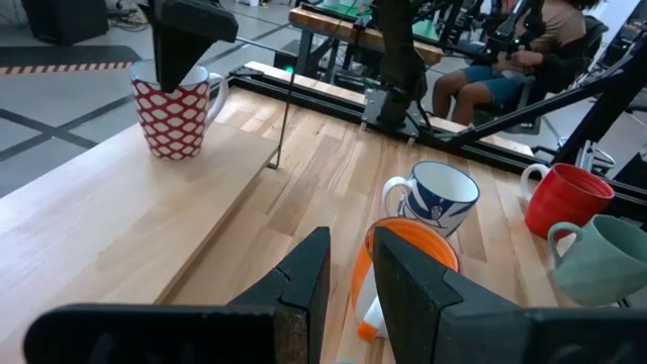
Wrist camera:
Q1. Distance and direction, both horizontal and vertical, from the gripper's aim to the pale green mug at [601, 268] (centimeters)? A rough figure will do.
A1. right: 33 cm, down: 18 cm

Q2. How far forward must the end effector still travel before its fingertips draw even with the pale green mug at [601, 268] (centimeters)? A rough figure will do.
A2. 24 cm

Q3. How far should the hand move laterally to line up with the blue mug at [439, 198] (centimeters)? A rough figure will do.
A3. right: 12 cm

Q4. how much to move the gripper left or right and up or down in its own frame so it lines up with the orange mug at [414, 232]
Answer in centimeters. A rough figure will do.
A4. right: 8 cm, down: 10 cm

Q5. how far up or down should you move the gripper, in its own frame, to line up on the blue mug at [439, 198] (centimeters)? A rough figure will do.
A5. down: 9 cm

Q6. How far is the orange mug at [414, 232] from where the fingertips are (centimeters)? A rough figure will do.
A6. 23 cm

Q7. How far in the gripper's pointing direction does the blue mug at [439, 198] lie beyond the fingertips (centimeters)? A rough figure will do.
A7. 25 cm

